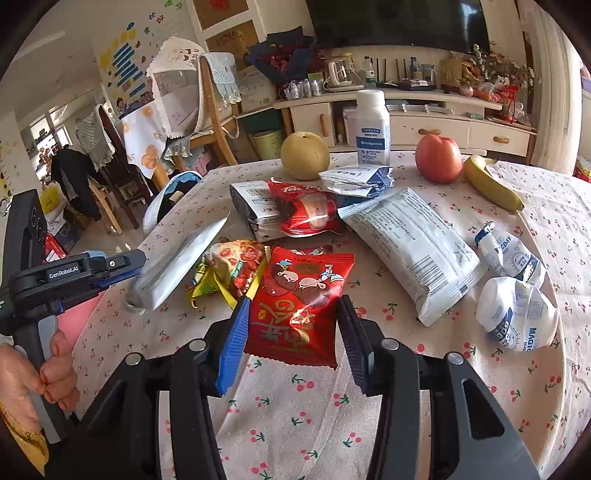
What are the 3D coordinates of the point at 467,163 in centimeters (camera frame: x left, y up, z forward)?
(-27.0, 12.9, 26.9)

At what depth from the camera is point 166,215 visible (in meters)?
0.40

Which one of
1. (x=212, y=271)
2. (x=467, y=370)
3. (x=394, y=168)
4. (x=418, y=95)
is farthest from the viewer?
(x=418, y=95)

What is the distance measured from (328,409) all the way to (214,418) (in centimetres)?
9.1

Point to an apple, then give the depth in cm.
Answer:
(439, 158), 25.7 cm

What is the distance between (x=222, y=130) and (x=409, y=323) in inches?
54.38

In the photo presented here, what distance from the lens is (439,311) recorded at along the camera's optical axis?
15.2 cm

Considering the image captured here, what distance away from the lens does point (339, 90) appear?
1.08m

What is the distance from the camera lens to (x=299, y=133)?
0.33 meters

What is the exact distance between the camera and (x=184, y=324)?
0.21m

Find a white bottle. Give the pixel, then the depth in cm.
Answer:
(373,127), 26.9 cm

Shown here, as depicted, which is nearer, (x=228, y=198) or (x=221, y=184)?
(x=228, y=198)

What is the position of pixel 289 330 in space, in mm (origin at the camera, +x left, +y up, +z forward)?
(4, -41, 104)

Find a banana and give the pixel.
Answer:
(491,187)

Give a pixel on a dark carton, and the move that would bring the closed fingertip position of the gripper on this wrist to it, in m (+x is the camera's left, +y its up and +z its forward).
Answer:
[255, 211], offset (0.046, 0.073, 0.112)

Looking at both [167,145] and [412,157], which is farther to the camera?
[167,145]

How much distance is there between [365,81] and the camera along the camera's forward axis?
1115 mm

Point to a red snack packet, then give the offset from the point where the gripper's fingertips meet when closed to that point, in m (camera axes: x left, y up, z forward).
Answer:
(299,307), offset (0.000, 0.005, -0.019)

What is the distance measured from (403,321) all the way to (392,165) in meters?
0.28

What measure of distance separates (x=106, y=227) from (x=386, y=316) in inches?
93.72

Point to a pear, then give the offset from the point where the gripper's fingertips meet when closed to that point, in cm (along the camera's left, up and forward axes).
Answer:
(305,155), offset (-1.1, 17.0, 19.4)

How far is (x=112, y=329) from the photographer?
8.52 inches

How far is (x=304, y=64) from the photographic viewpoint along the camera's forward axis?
3.505ft
